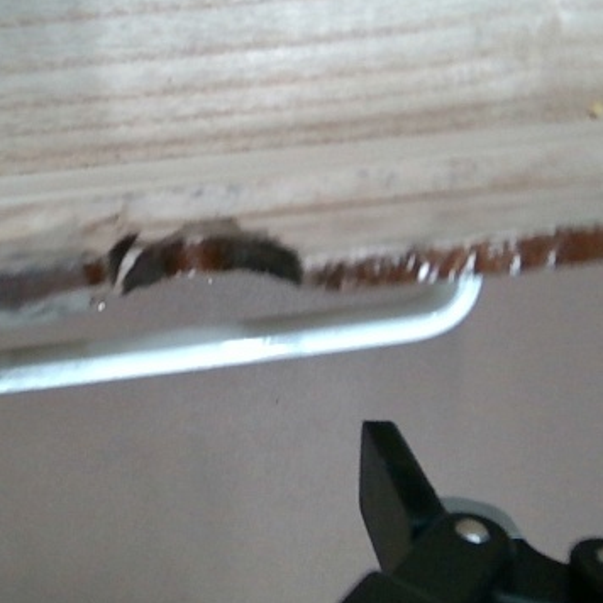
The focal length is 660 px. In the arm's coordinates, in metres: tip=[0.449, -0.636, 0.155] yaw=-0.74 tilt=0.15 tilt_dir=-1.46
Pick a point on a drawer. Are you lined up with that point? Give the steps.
Drawer: at (21, 55)
Going straight down, the gripper lands at: (159, 376)
Gap right in the image: about -0.036 m
Gap up in the image: about 0.101 m
Image right, in the arm's axes = (cos(yaw), sin(yaw)) = (cos(-0.74), sin(-0.74)) = (0.738, -0.674)
Image up, in the arm's axes = (-sin(yaw), cos(yaw)) = (0.674, 0.738)
Move = gap right * image right + gap up * image up = -0.036 * (0.738, -0.674) + 0.101 * (0.674, 0.738) = (0.042, 0.099) m
Target = tip + move = (0.449, -0.636) + (0.042, 0.099) = (0.491, -0.537) m
Length of the move = sqrt(0.042^2 + 0.099^2) = 0.108 m
Lined up (within 0.02 m)? 0.108 >= 0.02, so no
